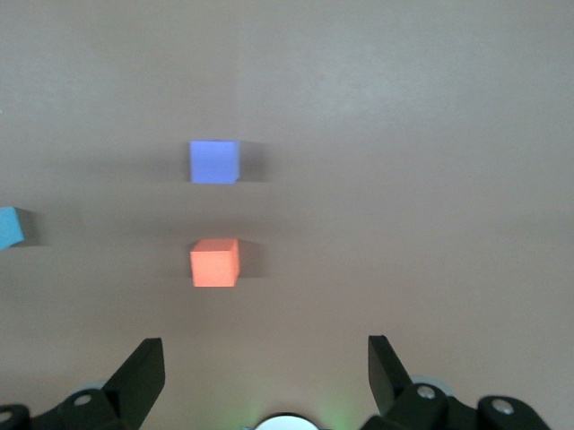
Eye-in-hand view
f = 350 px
1. Give the sideways, vertical and forward/back distances from the fingertips to the blue block at [213, 159]. (in centimeters) Don't use digits.
left by nine centimetres / up by ten centimetres / forward by thirty-four centimetres
2. Which way is the orange block at [213, 255] from the gripper, left or right?
left
3. What is the depth gap between the gripper fingertips and the orange block at [213, 255], along the approach direction only in centimeters? Don't use digits.
thirty-seven centimetres
